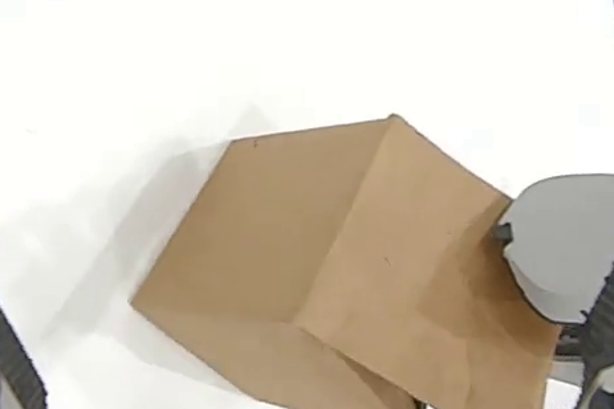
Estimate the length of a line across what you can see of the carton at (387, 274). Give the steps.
Actual span ≈ 12.6 cm
Endpoints: (181, 222), (533, 311)
Span in pixels = sqrt((533 - 181)^2 + (311 - 222)^2) = 363 px
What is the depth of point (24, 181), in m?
0.197
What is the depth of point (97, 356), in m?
0.218
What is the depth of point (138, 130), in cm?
22.7
